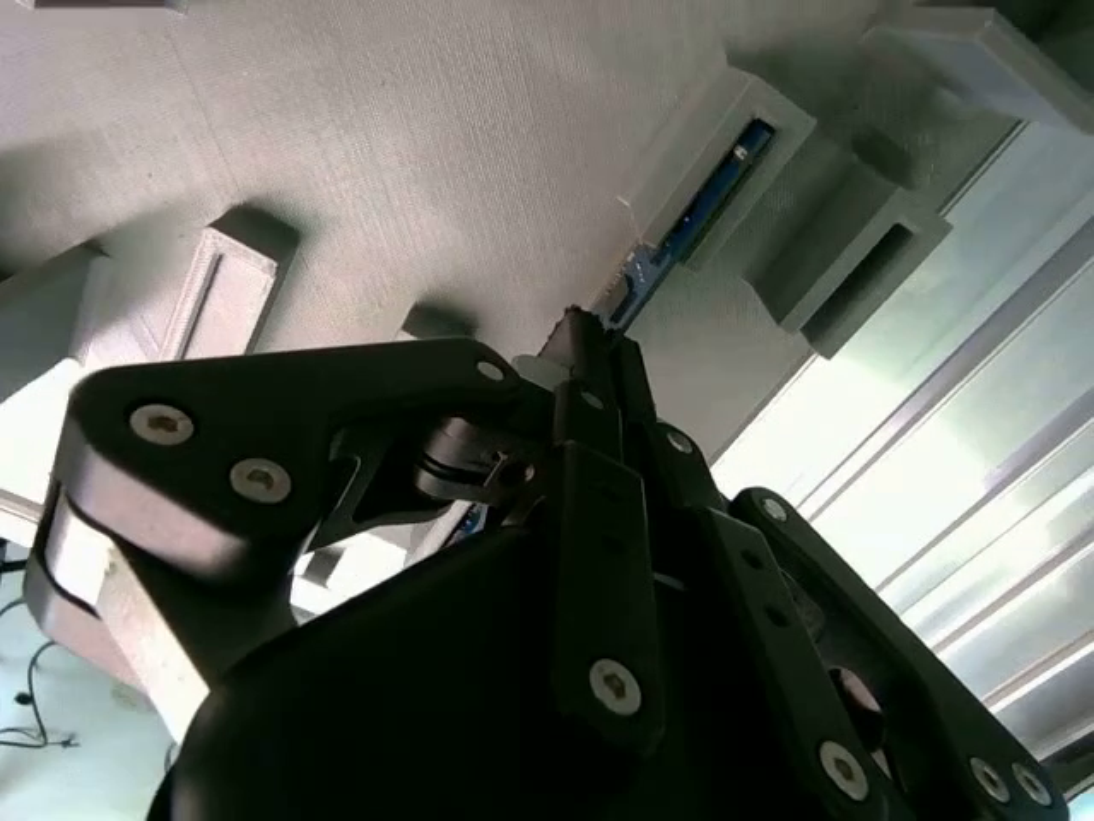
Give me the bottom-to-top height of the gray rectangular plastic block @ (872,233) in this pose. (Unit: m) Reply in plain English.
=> I'd say 0.028 metres.
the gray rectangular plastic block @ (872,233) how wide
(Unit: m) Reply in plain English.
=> It's about 0.023 metres across.
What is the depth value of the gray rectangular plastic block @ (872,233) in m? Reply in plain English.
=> It's roughly 0.129 metres from the lens.
